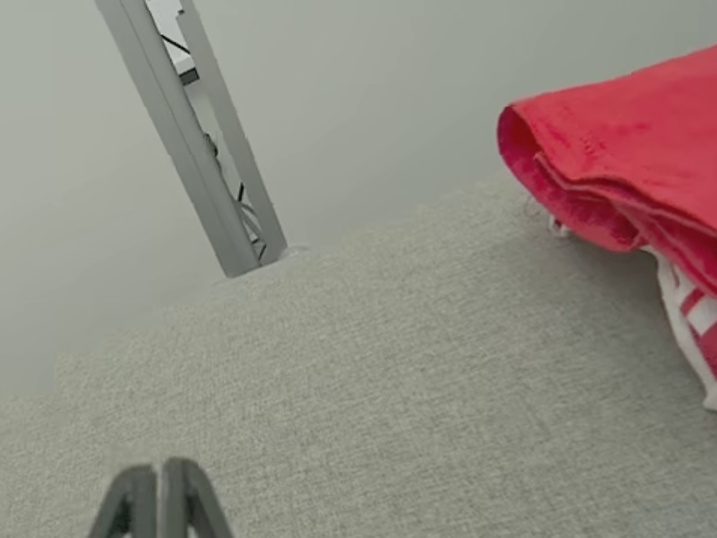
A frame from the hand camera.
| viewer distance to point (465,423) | 0.25 m |
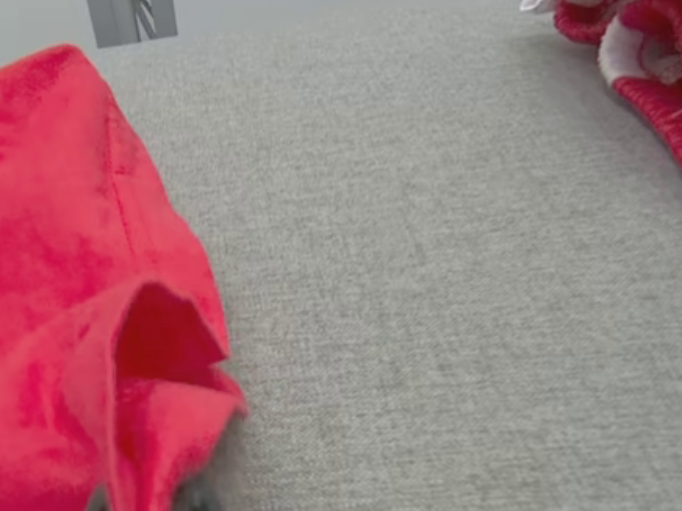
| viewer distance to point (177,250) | 0.18 m |
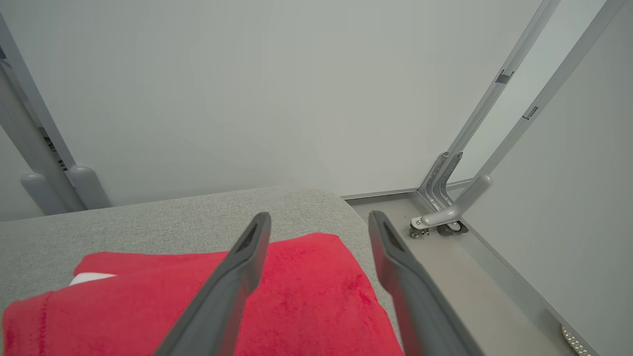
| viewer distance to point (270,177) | 0.60 m |
